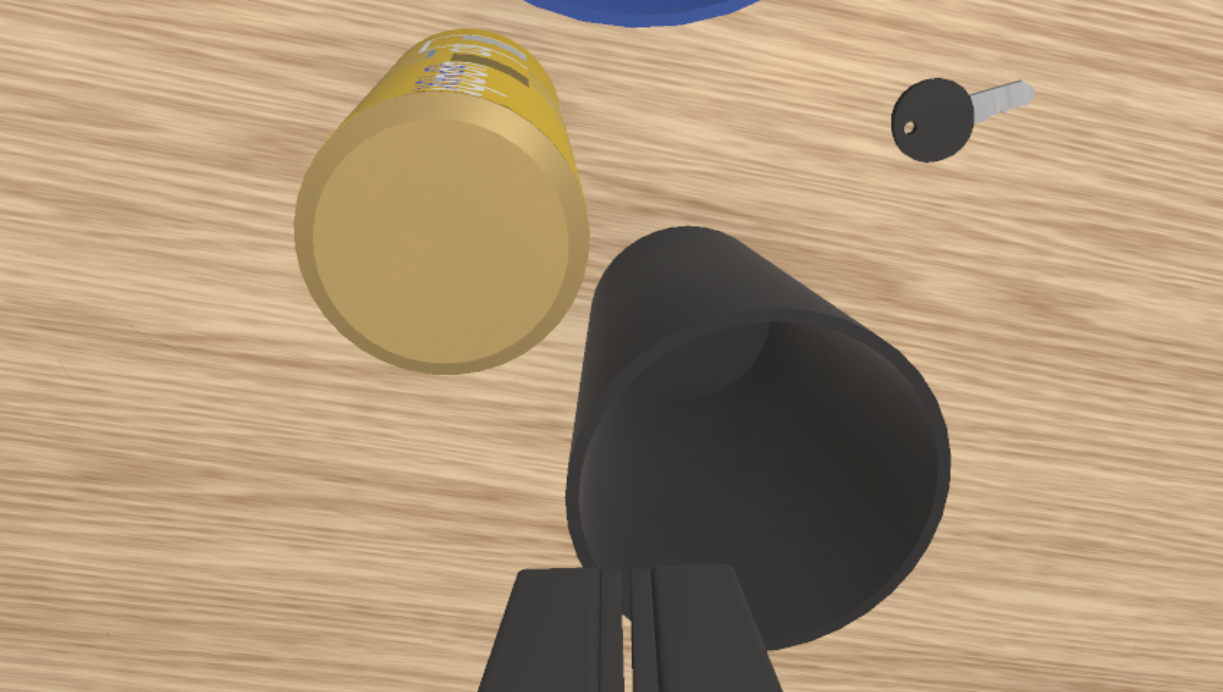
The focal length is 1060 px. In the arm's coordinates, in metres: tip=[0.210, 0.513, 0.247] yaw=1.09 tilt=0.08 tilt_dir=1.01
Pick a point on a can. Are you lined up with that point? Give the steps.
Can: pixel (447, 209)
Where the gripper would land: (551, 167)
Offset right in the picture: about -0.021 m
Offset up in the picture: about 0.022 m (as if seen from straight overhead; perspective puts the point's pixel below the landing spot)
Picture right, in the arm's axes = (cos(yaw), sin(yaw)) = (cos(1.09), sin(1.09)) = (0.462, 0.887)
Picture up, in the arm's axes = (-sin(yaw), cos(yaw)) = (-0.887, 0.462)
Move = offset right * picture right + offset up * picture up = -0.021 * (0.462, 0.887) + 0.022 * (-0.887, 0.462) = (-0.029, -0.008) m
Goal = tip + move = (0.210, 0.513) + (-0.029, -0.008) = (0.181, 0.505) m
Length of the move = sqrt((-0.029)^2 + (-0.008)^2) = 0.030 m
Lined up (within 0.02 m)? 0.030 >= 0.02, so no
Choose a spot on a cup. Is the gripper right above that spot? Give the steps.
Cup: pixel (750, 437)
Where the gripper would land: (551, 167)
Offset right in the picture: about 0.055 m
Offset up in the picture: about -0.077 m
Picture right, in the arm's axes = (cos(yaw), sin(yaw)) = (cos(1.09), sin(1.09)) = (0.462, 0.887)
Picture up, in the arm's axes = (-sin(yaw), cos(yaw)) = (-0.887, 0.462)
Move = offset right * picture right + offset up * picture up = 0.055 * (0.462, 0.887) + (-0.077) * (-0.887, 0.462) = (0.094, 0.013) m
Goal = tip + move = (0.210, 0.513) + (0.094, 0.013) = (0.304, 0.526) m
Length of the move = sqrt(0.094^2 + 0.013^2) = 0.095 m
Lined up (within 0.02 m)? 0.095 >= 0.02, so no
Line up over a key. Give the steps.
Key: pixel (948, 116)
Where the gripper would land: (551, 167)
Offset right in the picture: about 0.121 m
Offset up in the picture: about 0.010 m
Picture right, in the arm's axes = (cos(yaw), sin(yaw)) = (cos(1.09), sin(1.09)) = (0.462, 0.887)
Picture up, in the arm's axes = (-sin(yaw), cos(yaw)) = (-0.887, 0.462)
Move = offset right * picture right + offset up * picture up = 0.121 * (0.462, 0.887) + 0.010 * (-0.887, 0.462) = (0.047, 0.112) m
Goal = tip + move = (0.210, 0.513) + (0.047, 0.112) = (0.257, 0.625) m
Length of the move = sqrt(0.047^2 + 0.112^2) = 0.121 m
Lined up before moving (within 0.02 m)? 0.121 >= 0.02, so no
